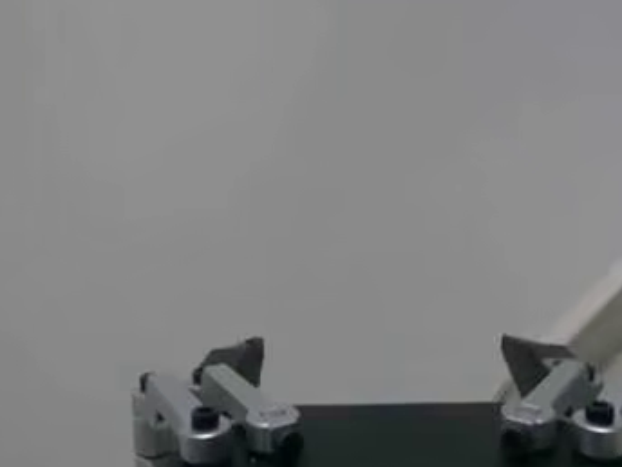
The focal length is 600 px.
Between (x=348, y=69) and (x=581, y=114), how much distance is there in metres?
0.23

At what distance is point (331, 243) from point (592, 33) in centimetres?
32.9

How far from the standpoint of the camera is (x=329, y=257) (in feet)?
1.91

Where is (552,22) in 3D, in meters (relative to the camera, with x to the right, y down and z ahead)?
(0.237, -0.206, 0.558)

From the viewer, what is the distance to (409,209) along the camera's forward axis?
57.5 cm

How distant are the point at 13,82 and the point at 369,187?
348 millimetres

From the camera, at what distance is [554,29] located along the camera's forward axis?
0.56 metres

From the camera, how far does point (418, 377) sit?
58.3cm

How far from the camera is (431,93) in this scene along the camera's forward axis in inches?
22.29

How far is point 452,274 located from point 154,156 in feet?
1.02

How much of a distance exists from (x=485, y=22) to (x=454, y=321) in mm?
293

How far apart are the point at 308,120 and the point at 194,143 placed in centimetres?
11.1

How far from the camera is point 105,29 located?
0.56 meters

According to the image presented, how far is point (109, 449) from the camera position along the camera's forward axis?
23.62 inches

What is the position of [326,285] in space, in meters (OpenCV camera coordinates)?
(0.016, 0.050, 0.583)

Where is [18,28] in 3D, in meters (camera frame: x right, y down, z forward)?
(-0.271, -0.191, 0.562)

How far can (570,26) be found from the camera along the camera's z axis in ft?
1.83

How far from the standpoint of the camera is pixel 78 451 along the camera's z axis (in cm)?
60.1
